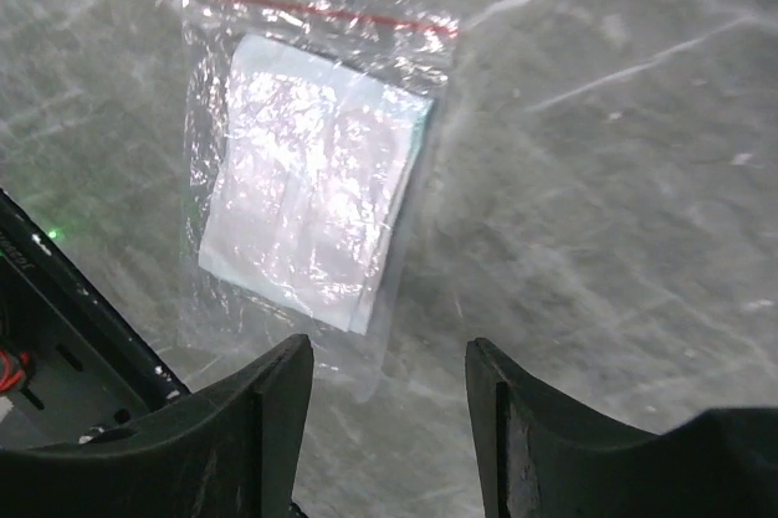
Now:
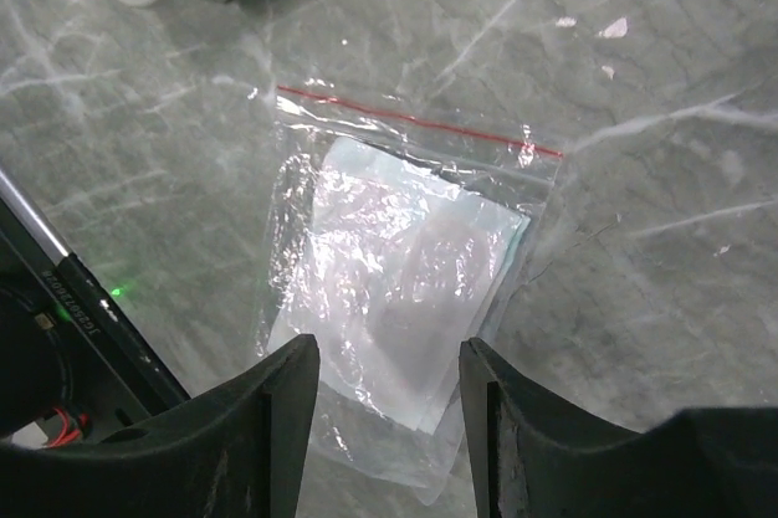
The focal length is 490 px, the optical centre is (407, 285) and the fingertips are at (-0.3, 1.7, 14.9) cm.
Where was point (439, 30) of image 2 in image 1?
out of view
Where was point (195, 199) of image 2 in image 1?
[115, 117]
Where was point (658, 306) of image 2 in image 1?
[560, 180]
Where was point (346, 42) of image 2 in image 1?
out of view
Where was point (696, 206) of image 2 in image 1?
[586, 74]
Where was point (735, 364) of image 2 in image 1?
[635, 231]
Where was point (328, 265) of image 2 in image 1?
[247, 167]
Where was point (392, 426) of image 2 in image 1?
[323, 328]
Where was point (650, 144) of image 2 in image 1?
[537, 15]
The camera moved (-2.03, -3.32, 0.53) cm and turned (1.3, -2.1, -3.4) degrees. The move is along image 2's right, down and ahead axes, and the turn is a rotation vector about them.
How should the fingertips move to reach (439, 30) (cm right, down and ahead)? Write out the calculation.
Match in image 1: out of view, so can't triangulate
Depth by eye ≈ 14.0 cm
Right of the camera = (x − centre x) × depth / focal length = (439 − 407) × 14.0 / 490 = 0.9 cm
Down from the camera = (y − centre y) × depth / focal length = (30 − 285) × 14.0 / 490 = -7.3 cm
Offset = (right, down, depth) − fingertips = (0.9, -7.3, 14.0) − (-0.3, 1.7, 14.9) = (1.2, -9.0, -0.9) cm
If I closed now, would that point be between the fingertips? no
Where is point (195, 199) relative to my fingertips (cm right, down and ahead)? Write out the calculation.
Match in image 1: (115, 117)
Lens distortion: small
Without the rotation = (115, 117) rotated by (-1.3, 2.1, 3.4) degrees = (151, 117)
Shift in y = 117 − 199 = -82 px
Pixels from centre = 117 − 285 = -168 px
Depth = (focal length × move down − pixels from centre × move ahead) / shift = (490 × (-3.32) − (-168) × 0.53) / (-82) = (-1626.8 − (-89.04)) / (-82) = -1537.76 / (-82) = 18.8 cm
Right of the camera = (x − centre x) × depth / focal length = (195 − 407) × 18.8 / 490 = -8.1 cm
Down from the camera = (y − centre y) × depth / focal length = (199 − 285) × 18.8 / 490 = -3.3 cm
Offset = (right, down, depth) − fingertips = (-8.1, -3.3, 18.8) − (-0.3, 1.7, 14.9) = (-7.8, -5.0, 3.9) cm
If I closed now, would that point be between the fingertips? no
